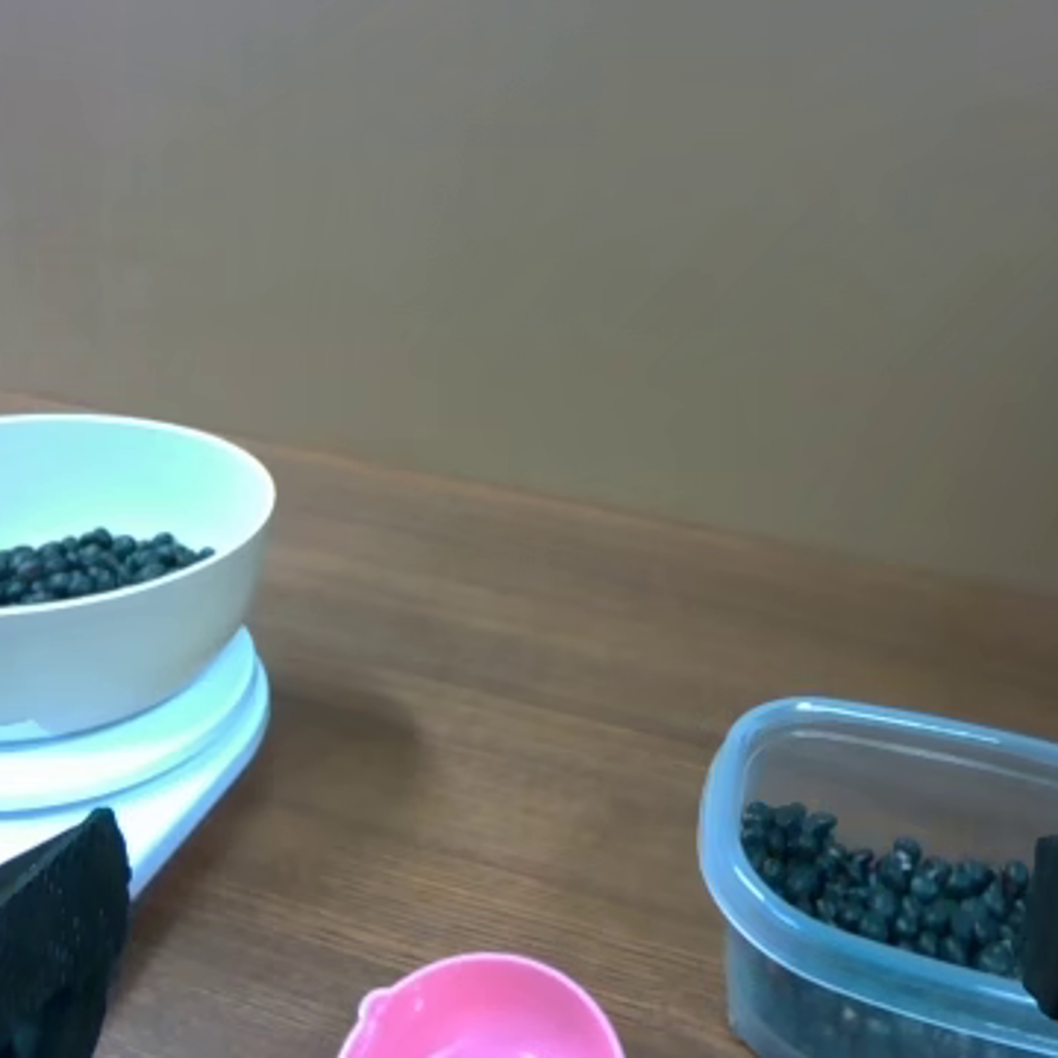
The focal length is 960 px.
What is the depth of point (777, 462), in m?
0.601
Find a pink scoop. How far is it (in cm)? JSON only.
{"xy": [480, 1003], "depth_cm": 25.3}
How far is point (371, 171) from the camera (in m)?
0.584
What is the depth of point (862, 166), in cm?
52.0
